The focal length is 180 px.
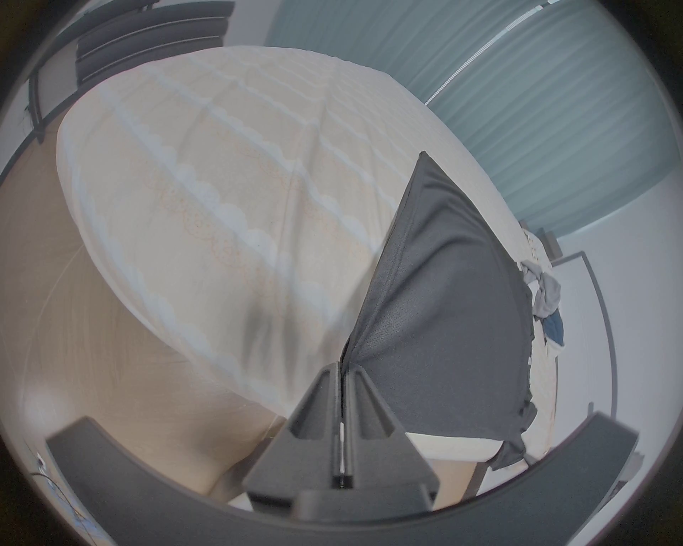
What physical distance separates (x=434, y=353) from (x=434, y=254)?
10.7 centimetres

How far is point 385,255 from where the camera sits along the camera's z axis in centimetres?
16.5

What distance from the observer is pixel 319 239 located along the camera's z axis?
0.141 metres

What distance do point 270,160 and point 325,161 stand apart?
0.195 feet

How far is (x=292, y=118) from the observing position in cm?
17.4

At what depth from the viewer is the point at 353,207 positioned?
0.171m

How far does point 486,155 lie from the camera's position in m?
1.087

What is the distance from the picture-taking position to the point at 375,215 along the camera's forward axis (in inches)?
7.17

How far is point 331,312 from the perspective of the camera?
127 millimetres

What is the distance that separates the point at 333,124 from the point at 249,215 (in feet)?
0.630

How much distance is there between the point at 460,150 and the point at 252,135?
943 millimetres

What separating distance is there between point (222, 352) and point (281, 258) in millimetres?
70

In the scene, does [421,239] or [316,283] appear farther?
[421,239]

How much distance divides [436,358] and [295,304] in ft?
0.460

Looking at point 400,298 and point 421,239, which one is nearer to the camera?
point 400,298

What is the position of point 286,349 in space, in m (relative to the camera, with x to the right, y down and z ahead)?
(-0.033, 0.048, 0.107)

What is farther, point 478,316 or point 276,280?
point 478,316

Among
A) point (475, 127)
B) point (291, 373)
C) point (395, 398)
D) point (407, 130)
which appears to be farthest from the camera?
point (475, 127)

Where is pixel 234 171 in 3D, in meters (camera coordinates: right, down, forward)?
(-0.083, -0.080, 0.121)

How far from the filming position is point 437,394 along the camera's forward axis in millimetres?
143

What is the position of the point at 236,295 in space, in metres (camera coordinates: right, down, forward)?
(-0.063, 0.014, 0.102)

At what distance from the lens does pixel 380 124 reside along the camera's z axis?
0.948 feet

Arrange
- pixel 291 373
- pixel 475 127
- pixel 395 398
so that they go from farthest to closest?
pixel 475 127 > pixel 395 398 > pixel 291 373
